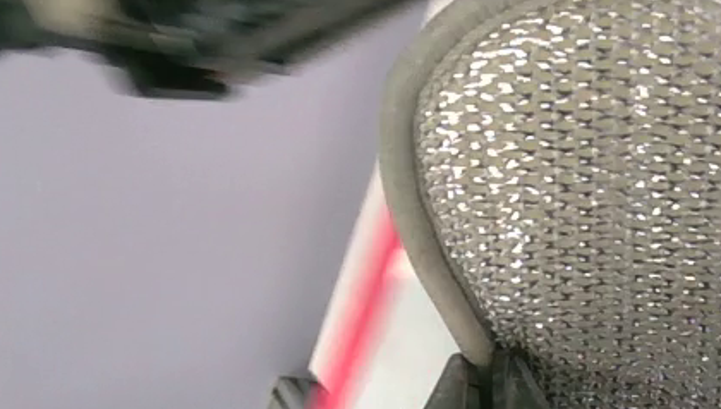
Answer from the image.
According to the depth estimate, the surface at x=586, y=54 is five inches from the camera.
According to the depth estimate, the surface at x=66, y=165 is twenty-two inches from the camera.
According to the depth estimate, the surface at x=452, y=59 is five inches from the camera.
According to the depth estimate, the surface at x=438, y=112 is five inches from the camera.
